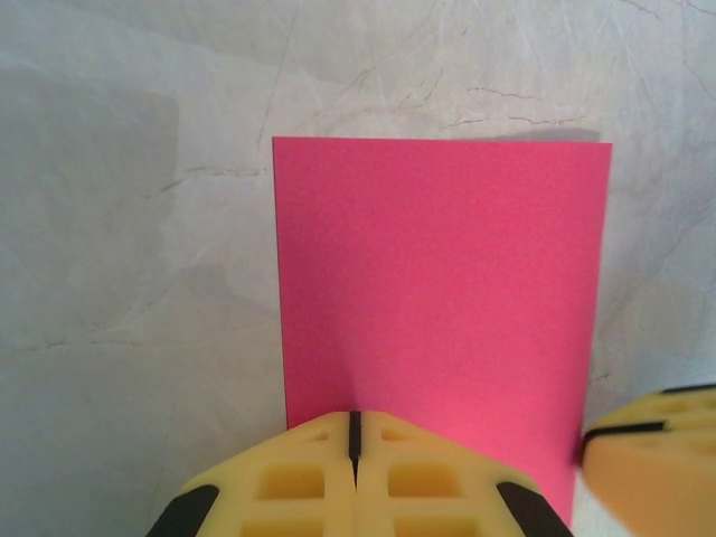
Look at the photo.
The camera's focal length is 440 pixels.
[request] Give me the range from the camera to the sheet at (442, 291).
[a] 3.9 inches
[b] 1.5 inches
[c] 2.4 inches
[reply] [a] 3.9 inches
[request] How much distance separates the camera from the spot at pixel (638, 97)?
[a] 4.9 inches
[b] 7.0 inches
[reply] [a] 4.9 inches
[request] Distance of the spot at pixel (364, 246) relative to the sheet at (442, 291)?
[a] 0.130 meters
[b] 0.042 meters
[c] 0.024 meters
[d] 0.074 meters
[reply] [c] 0.024 meters
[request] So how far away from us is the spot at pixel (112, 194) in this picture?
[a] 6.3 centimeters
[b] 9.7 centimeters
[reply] [a] 6.3 centimeters
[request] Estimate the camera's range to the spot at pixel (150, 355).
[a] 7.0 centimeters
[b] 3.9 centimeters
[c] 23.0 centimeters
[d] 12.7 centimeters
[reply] [a] 7.0 centimeters
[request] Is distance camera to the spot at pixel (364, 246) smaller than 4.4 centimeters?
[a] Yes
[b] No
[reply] [b] No
